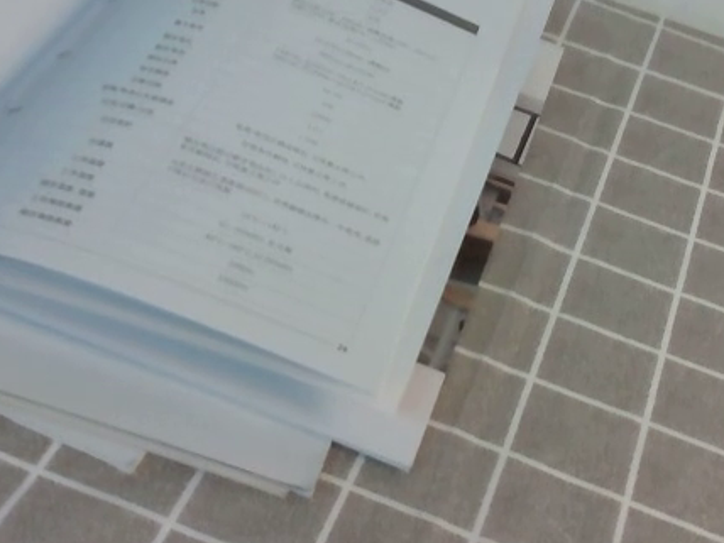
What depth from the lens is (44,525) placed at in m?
0.34

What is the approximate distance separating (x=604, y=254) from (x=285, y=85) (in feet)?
0.54

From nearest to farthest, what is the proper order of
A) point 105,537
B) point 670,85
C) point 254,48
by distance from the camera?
point 105,537 < point 254,48 < point 670,85

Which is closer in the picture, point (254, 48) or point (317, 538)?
point (317, 538)

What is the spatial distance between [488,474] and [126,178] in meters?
0.18

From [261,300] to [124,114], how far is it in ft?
0.34

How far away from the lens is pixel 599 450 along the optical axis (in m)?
0.40

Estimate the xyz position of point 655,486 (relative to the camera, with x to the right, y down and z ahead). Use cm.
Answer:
(11.5, 8.4, 39.3)

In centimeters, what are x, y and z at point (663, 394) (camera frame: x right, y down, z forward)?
(12.7, 5.2, 42.4)

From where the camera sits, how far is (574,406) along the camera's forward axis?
413mm

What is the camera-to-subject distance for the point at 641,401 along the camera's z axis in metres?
0.42

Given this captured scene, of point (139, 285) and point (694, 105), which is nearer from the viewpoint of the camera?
point (139, 285)

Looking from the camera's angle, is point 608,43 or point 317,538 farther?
point 608,43

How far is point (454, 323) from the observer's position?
0.43 meters

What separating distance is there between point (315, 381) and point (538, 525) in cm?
9.9

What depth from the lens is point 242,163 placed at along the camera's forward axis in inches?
16.06

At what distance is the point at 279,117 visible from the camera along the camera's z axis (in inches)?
16.88

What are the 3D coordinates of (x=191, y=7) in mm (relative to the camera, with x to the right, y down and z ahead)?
(-74, -115, 465)

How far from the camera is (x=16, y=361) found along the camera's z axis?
1.228 feet

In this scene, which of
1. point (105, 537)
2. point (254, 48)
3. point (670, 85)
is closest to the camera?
point (105, 537)

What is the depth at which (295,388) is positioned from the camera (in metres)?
0.38

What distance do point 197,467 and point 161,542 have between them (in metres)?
0.03

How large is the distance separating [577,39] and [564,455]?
0.29 meters
